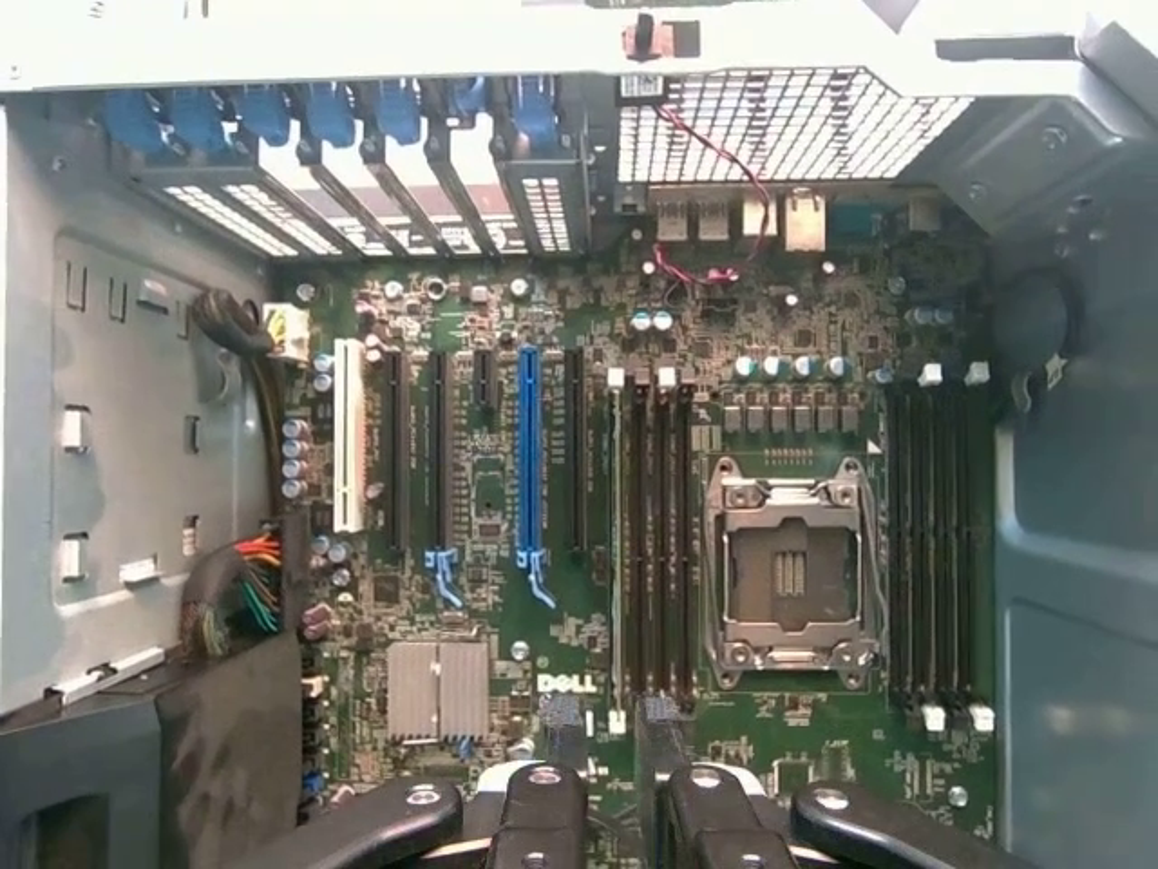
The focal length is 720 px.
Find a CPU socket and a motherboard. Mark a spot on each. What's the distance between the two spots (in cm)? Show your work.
CPU socket: pixel (793, 596), depth ≈ 31.8 cm
Motherboard: pixel (601, 484), depth ≈ 32.5 cm
Gap across the image ≈ 9.9 cm
Depth gap = 32.5 - 31.8 = 0.7 cm
Straight-line distance = √(gap across the image² + depth gap²) = √(9.9² + 0.7²) = 9.9 cm
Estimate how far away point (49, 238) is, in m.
0.203
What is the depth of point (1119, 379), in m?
0.244
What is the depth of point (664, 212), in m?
0.311
